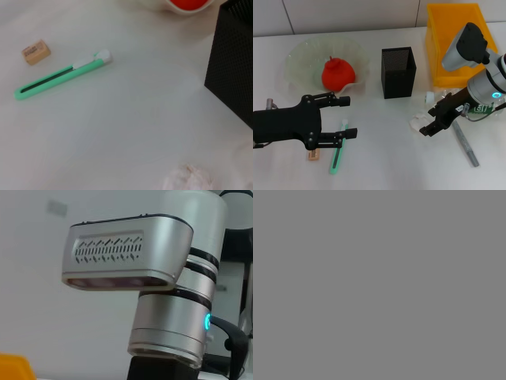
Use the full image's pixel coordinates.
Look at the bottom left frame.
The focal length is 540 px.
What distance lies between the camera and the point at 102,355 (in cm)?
82.7

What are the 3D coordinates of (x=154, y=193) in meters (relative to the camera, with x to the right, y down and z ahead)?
(0.040, -0.132, 0.782)

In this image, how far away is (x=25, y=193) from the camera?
2.616 feet

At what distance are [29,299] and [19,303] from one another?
0.054 ft

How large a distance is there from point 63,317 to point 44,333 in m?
0.039

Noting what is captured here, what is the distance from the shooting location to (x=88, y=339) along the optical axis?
825 mm

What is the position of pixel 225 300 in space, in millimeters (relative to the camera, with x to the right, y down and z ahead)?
(467, 74, 2585)

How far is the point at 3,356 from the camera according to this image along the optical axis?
537mm

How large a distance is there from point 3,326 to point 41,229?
16.2 cm

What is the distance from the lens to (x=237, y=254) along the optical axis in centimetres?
245.4

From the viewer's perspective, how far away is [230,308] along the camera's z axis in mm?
2588

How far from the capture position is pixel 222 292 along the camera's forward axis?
2.579 m

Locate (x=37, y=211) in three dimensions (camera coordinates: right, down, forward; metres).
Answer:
(-0.132, -0.108, 0.800)

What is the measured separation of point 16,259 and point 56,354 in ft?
0.516

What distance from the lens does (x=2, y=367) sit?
534 millimetres

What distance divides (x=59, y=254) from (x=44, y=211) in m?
0.068

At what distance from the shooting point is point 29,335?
831 millimetres
